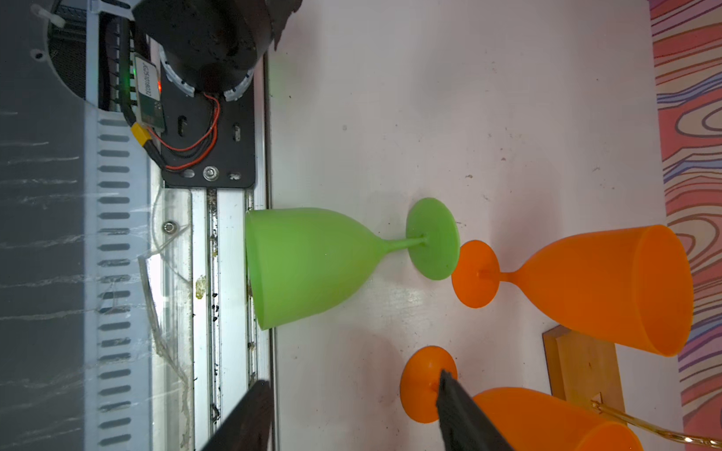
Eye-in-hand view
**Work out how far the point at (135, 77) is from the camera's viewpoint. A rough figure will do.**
Depth: 0.21 m.

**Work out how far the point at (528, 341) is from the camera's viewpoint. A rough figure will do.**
Depth: 0.39 m.

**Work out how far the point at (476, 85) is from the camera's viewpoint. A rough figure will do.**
Depth: 0.38 m.

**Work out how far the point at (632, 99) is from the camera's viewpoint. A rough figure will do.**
Depth: 0.54 m.

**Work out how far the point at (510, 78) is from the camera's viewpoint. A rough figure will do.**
Depth: 0.41 m.

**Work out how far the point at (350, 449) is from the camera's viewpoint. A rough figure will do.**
Depth: 0.28 m.

